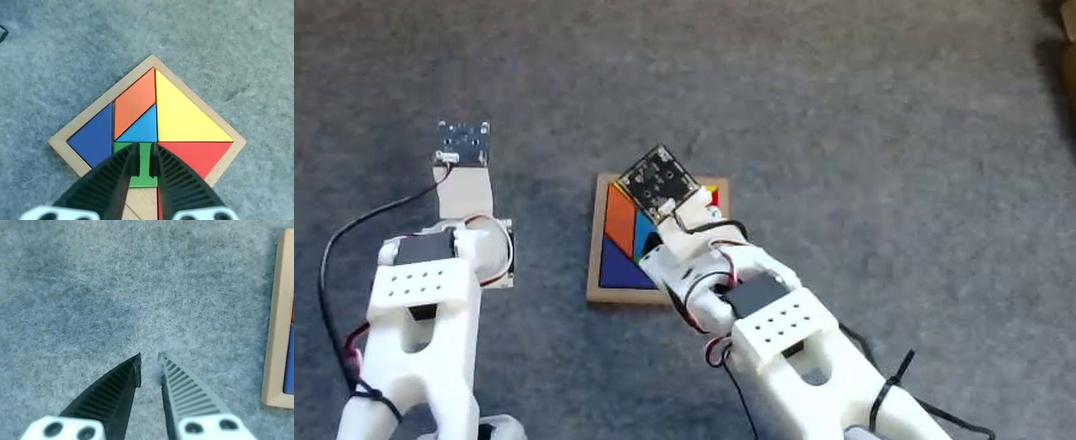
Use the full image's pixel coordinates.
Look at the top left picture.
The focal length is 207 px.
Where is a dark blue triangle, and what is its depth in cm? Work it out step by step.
Pixel: (94, 140)
Edge pixels: (88, 121), (112, 148)
Size in pixels = √((112 - 88)² + (148 - 121)²) = 36 px
Real size ≈ 2.9 cm
Depth = focal length × real size / size in pixels = 207 × 2.9 / 36 = 16.7 cm
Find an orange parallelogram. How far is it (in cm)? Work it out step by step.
Pixel: (135, 98)
Edge pixels: (123, 92), (143, 113)
Size in pixels = √((143 - 123)² + (113 - 92)²) = 29 px
Real size ≈ 2.6 cm
Depth = focal length × real size / size in pixels = 207 × 2.6 / 29 = 18.6 cm
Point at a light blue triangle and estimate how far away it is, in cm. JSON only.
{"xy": [142, 131], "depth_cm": 17.5}
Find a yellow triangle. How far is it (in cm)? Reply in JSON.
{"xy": [181, 114], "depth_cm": 18.6}
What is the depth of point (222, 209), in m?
0.077
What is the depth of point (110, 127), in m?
0.172
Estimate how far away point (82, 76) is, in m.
0.191
